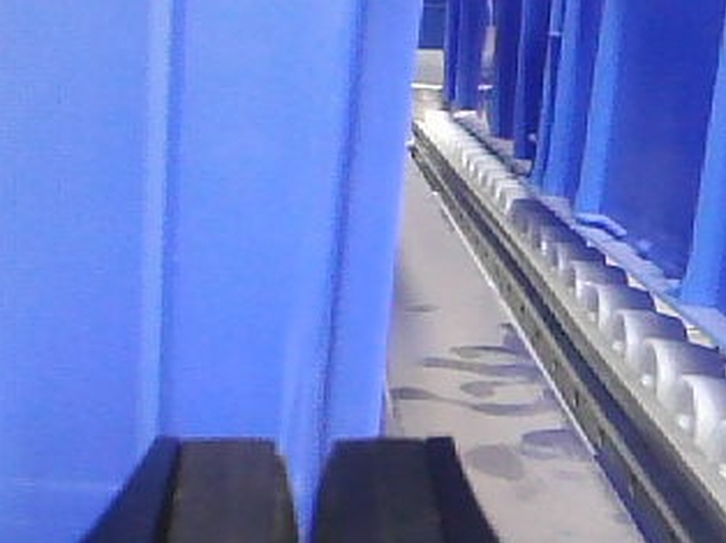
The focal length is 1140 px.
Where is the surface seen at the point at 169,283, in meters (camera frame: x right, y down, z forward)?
(-0.034, 0.002, 0.198)

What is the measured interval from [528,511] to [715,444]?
0.055m

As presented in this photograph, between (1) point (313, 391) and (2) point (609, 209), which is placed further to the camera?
(2) point (609, 209)

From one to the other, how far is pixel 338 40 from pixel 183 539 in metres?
0.120

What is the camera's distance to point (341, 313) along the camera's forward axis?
0.732 ft

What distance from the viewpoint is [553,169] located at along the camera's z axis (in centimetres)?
54.6

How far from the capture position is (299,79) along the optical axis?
191mm

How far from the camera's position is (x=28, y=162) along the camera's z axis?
0.619 feet

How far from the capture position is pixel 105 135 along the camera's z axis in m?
0.190

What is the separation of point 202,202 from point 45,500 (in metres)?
0.066

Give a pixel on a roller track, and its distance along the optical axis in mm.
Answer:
(660, 373), 371 mm

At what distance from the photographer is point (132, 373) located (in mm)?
203

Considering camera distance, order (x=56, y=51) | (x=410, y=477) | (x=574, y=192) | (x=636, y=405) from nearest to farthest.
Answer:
(x=410, y=477)
(x=56, y=51)
(x=636, y=405)
(x=574, y=192)

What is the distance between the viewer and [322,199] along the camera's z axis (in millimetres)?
201

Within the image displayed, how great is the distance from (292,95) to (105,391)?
2.49 inches

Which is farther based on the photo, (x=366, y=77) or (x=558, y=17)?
(x=558, y=17)

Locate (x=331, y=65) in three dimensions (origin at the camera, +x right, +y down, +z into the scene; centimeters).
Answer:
(-0.5, -3.5, 19.3)

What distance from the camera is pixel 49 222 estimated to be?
0.633ft
